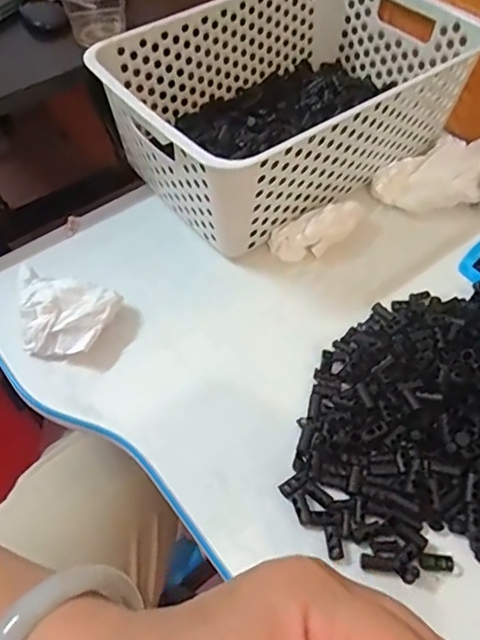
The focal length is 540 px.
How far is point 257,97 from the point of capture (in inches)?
22.10

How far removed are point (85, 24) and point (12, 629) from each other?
481 millimetres

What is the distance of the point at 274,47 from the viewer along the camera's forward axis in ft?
1.891

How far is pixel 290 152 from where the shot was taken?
390 mm

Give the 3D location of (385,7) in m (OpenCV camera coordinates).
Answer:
(0.151, -0.324, 0.563)

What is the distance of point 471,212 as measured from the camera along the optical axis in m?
0.496

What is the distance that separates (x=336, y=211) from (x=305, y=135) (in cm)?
8.9

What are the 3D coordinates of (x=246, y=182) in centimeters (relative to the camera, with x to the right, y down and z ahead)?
(0.5, -9.9, 39.2)

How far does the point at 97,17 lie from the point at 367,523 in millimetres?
474

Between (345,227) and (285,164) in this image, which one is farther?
(345,227)

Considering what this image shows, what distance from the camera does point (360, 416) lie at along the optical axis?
0.368 metres

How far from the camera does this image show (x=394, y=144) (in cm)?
47.8

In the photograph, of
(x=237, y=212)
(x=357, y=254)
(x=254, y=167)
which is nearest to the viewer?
(x=254, y=167)

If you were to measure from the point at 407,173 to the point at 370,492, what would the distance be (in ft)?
0.988

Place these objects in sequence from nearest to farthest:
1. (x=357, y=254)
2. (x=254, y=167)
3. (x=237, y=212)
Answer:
(x=254, y=167), (x=237, y=212), (x=357, y=254)

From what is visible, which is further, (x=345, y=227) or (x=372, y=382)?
(x=345, y=227)

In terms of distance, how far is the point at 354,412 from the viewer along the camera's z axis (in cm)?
36.9

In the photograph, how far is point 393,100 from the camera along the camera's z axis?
428 millimetres

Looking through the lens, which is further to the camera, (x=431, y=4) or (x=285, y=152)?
(x=431, y=4)

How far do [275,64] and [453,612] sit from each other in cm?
53.0

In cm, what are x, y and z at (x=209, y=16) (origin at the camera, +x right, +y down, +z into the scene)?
(-2.8, -28.6, 50.5)

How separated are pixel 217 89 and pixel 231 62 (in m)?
0.031

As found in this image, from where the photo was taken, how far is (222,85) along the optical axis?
0.559 m
